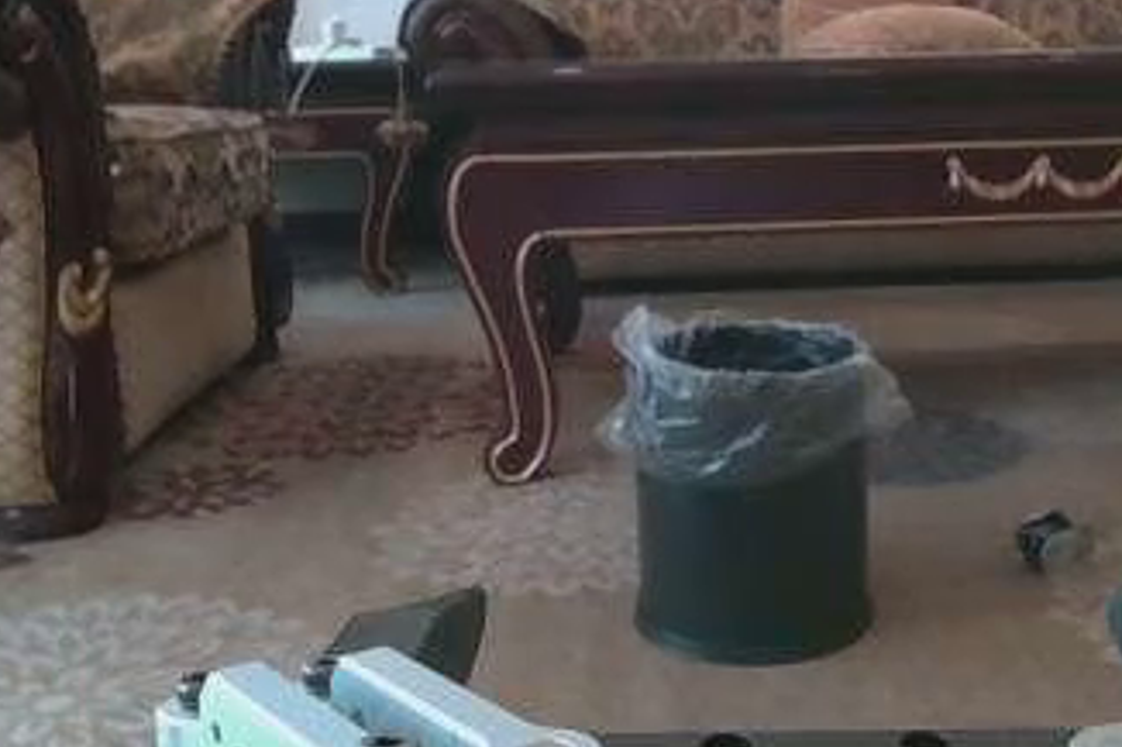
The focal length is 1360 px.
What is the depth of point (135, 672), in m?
1.198
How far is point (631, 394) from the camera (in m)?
1.193
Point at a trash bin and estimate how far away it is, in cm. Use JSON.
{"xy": [745, 421], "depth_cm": 114.4}
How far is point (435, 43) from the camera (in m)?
2.762
